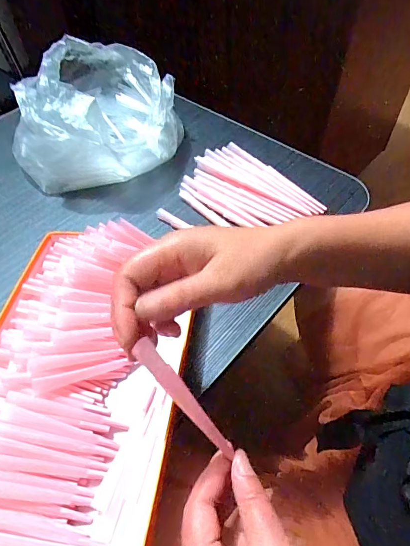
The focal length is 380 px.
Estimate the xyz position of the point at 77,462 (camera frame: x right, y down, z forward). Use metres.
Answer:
(-0.108, 0.159, 0.321)

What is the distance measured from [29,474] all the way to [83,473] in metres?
0.042

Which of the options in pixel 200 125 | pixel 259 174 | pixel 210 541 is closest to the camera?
pixel 210 541

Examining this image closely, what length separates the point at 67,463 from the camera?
1.043 feet

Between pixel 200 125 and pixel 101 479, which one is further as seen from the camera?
pixel 200 125

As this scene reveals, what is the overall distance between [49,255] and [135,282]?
222mm

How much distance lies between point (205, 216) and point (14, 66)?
2.791 feet

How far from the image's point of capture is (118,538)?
30.0 centimetres

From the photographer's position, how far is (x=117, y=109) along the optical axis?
58.5 centimetres

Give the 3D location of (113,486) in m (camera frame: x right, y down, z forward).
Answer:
(-0.077, 0.179, 0.321)

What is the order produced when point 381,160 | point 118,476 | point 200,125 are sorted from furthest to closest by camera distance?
point 381,160 > point 200,125 > point 118,476

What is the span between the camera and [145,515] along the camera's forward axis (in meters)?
0.311

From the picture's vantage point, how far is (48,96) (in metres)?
0.489

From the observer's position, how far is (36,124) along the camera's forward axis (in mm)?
467

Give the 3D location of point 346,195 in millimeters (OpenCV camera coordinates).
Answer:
(203, -112, 541)

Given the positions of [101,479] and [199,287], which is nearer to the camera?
[199,287]

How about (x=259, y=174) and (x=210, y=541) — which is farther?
(x=259, y=174)

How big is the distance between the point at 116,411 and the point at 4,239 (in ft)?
0.936

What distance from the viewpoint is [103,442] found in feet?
1.098

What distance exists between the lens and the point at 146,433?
34.9 centimetres

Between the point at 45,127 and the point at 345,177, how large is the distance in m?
0.416

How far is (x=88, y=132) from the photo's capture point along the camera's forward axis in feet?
1.543

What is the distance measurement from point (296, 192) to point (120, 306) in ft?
1.201
